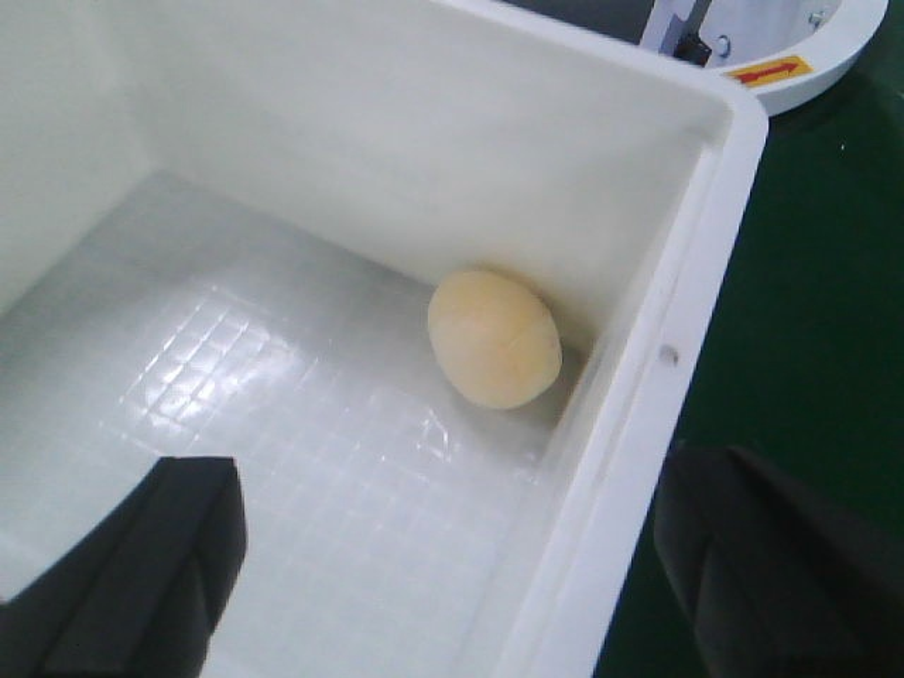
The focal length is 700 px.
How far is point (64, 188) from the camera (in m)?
0.42
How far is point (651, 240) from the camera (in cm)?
30.8
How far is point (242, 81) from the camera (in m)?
0.37
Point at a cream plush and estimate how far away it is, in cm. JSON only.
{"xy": [495, 339], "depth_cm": 35.9}
